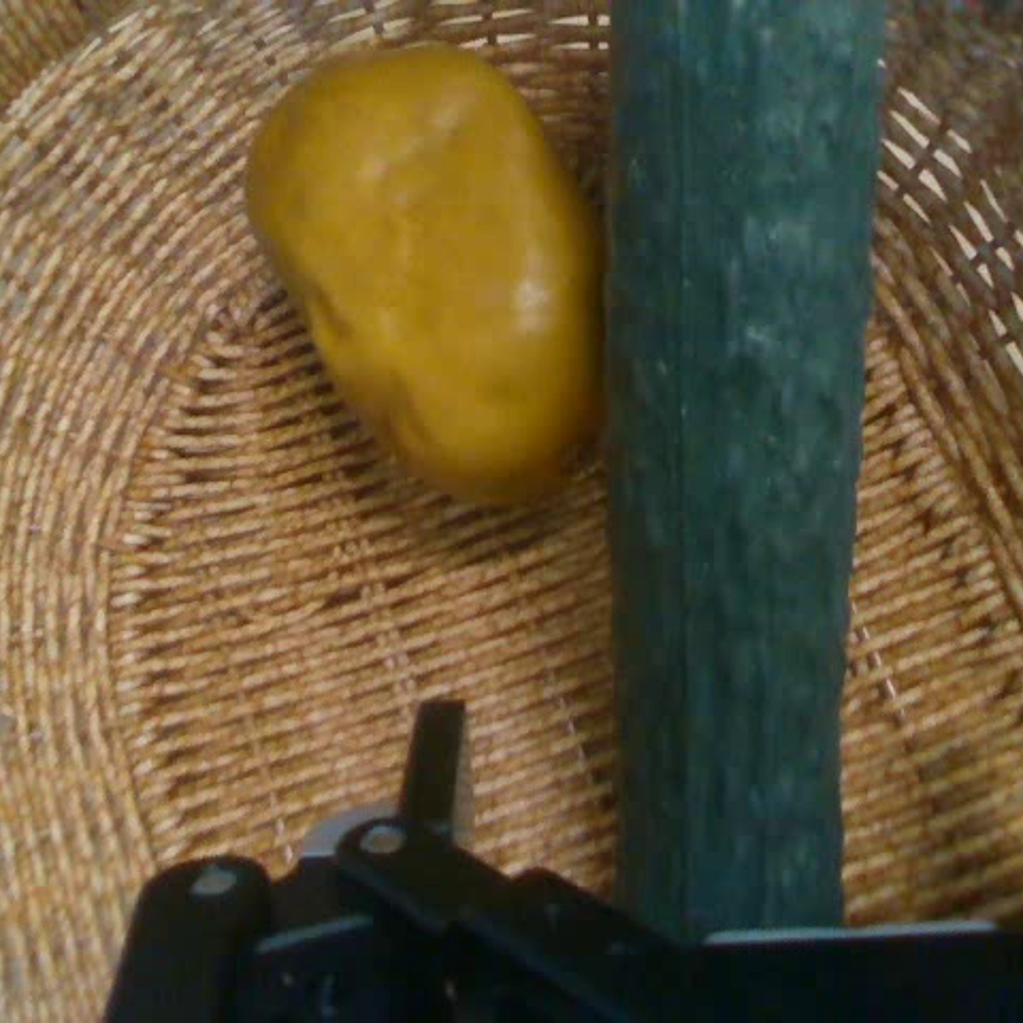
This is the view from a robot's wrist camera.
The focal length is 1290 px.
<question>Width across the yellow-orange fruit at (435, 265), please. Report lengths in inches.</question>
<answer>roughly 2.0 in</answer>
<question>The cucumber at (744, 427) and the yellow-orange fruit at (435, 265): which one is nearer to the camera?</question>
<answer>the cucumber</answer>
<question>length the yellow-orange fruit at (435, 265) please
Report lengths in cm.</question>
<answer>roughly 8.5 cm</answer>
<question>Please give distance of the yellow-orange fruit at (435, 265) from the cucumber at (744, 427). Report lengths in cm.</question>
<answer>roughly 6.3 cm</answer>
